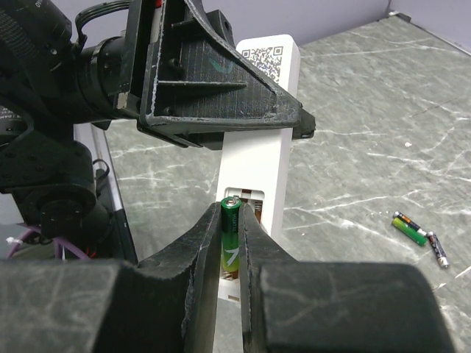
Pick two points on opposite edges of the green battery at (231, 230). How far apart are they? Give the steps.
Physical size ≈ 4.2 cm
Opposite edges: (231, 196), (231, 273)
Apparent size = 273 - 196 = 77 px
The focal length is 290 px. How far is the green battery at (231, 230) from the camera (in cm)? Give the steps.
Distance from the camera = focal length · physical size / apparent size = 290 · 4.2 / 77 = 15.8 cm
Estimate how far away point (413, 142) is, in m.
0.454
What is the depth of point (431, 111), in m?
0.493
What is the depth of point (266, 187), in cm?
15.6
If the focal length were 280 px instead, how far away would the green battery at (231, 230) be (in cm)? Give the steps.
Distance from the camera = focal length · physical size / apparent size = 280 · 4.2 / 77 = 15.3 cm
